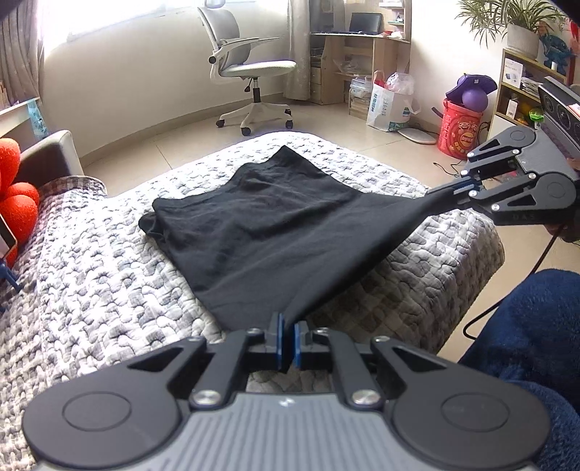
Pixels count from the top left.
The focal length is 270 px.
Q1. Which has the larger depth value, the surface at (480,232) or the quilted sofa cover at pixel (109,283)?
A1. the surface at (480,232)

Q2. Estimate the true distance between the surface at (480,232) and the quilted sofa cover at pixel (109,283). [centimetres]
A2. around 51.5 cm

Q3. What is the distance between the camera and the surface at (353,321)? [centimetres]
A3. around 24.5 cm

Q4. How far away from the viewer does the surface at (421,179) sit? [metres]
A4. around 1.227 m

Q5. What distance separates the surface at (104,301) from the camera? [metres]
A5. around 0.257 m

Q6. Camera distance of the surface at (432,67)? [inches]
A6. around 54.4 in

